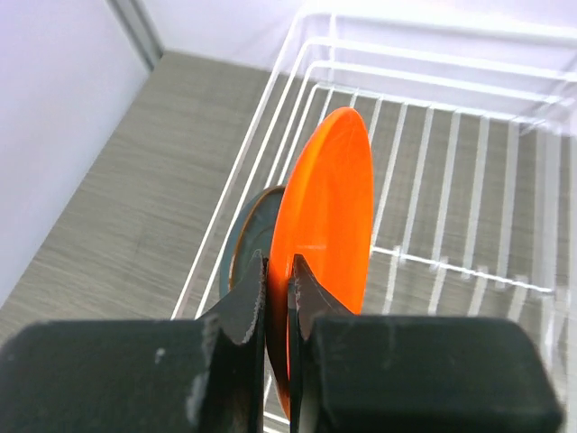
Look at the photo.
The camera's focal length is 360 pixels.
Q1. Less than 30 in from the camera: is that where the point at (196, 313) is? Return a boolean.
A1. true

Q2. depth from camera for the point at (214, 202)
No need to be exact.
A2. approx. 41 cm

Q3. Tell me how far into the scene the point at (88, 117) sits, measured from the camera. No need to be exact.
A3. approx. 45 cm

